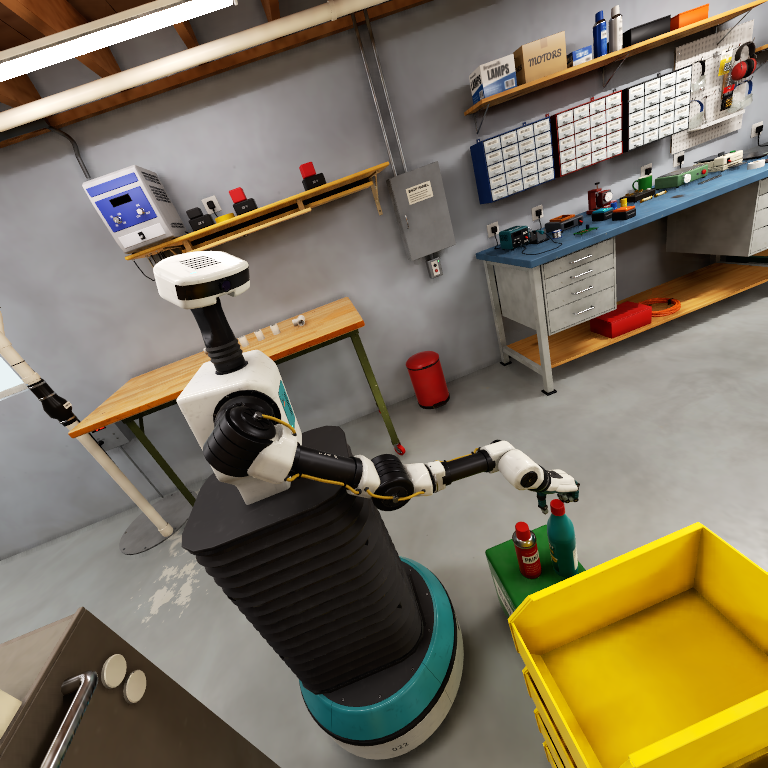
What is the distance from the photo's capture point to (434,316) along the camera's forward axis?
2623 millimetres

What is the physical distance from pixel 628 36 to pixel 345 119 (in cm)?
166.3

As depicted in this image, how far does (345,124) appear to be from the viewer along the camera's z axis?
2.042 m

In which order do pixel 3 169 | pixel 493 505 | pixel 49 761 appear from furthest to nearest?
pixel 3 169, pixel 493 505, pixel 49 761

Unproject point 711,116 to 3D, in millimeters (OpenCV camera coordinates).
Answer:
(2271, -1855, 2428)

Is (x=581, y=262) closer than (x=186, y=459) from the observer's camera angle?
Yes

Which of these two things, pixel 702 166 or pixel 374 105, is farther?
pixel 702 166

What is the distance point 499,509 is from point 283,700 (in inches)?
45.09

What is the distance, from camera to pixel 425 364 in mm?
2442

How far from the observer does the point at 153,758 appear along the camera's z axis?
24.35 inches

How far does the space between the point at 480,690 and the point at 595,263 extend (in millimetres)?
2095

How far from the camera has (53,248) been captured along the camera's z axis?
78.54 inches

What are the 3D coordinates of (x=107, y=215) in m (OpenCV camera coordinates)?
(-1.358, -0.828, 1.720)

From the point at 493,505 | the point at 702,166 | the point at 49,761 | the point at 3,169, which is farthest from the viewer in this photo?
the point at 702,166

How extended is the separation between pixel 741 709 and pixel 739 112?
3537mm

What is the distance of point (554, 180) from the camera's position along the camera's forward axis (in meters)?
2.408

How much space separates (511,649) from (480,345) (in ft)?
6.697

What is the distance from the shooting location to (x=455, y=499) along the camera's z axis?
181.4cm

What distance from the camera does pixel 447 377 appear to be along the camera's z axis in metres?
2.854

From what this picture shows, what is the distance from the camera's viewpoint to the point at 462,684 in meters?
1.151

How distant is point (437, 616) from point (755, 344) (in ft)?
8.138

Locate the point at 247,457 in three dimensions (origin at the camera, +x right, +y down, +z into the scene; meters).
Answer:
(-0.229, 0.123, 0.586)

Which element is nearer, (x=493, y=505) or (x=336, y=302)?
(x=493, y=505)
